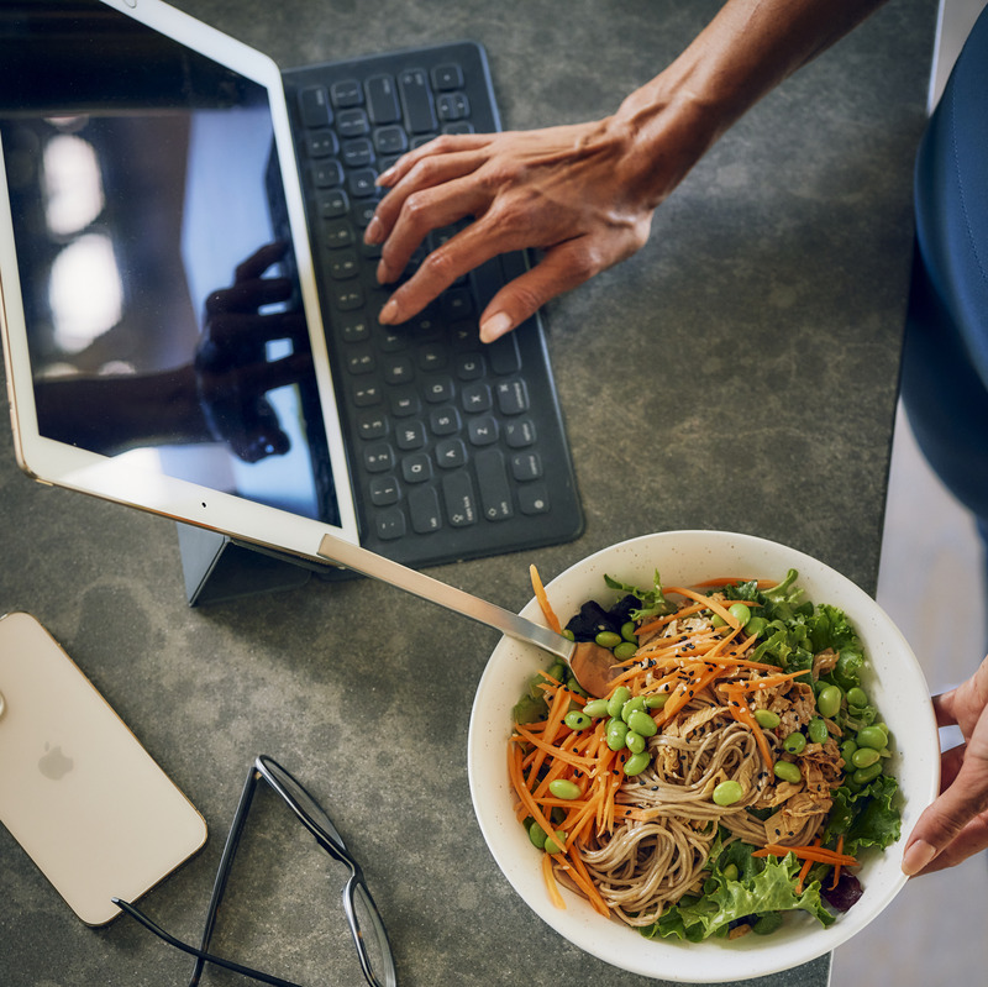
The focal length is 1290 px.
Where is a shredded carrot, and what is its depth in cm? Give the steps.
Location: (807, 854)
Opposite edges: (755, 850), (856, 860)
Size in the image = √((856 - 755)² + (860 - 850)²) = 101 px
Actual size ≈ 4.3 cm
Depth = focal length · actual size / size in the image = 1290 · 4.3 / 101 = 54.9 cm
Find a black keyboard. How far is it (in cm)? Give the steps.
Location: (434, 366)
Opposite edges: (356, 62), (478, 555)
Size in the image = √((478 - 356)² + (555 - 62)²) = 508 px
Actual size ≈ 25.6 cm
Depth = focal length · actual size / size in the image = 1290 · 25.6 / 508 = 65.0 cm
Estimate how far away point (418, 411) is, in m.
0.640
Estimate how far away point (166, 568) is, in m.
0.649
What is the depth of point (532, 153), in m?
0.671
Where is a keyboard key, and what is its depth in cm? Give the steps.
Location: (493, 486)
Opposite edges: (487, 450), (500, 520)
Size in the image = √((500 - 487)² + (520 - 450)²) = 71 px
Actual size ≈ 3.5 cm
Depth = focal length · actual size / size in the image = 1290 · 3.5 / 71 = 63.6 cm
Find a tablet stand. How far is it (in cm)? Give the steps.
Location: (235, 567)
Opposite edges: (182, 561), (324, 573)
Size in the image = √((324 - 182)² + (573 - 561)²) = 143 px
Actual size ≈ 7.0 cm
Depth = focal length · actual size / size in the image = 1290 · 7.0 / 143 = 63.1 cm
